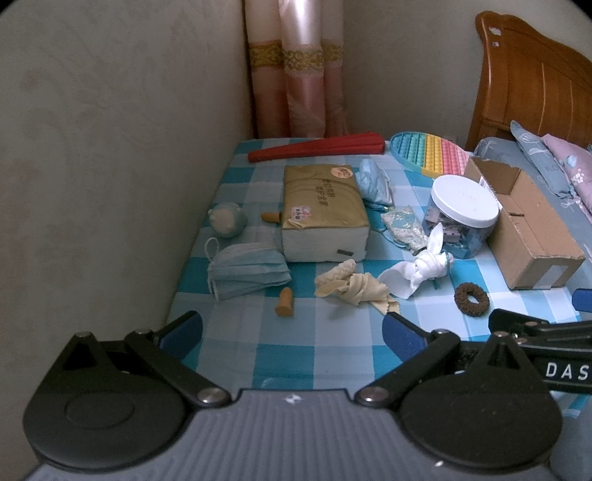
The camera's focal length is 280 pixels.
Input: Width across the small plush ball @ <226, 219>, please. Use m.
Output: 0.046 m.
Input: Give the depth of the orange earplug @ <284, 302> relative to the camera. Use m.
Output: 0.274 m.
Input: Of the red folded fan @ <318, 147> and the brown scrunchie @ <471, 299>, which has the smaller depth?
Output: The brown scrunchie.
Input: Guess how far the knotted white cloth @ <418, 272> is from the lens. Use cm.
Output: 27.5 cm.
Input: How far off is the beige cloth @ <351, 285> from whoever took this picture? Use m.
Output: 0.268 m.
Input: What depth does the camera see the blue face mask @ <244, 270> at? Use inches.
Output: 11.1 in.
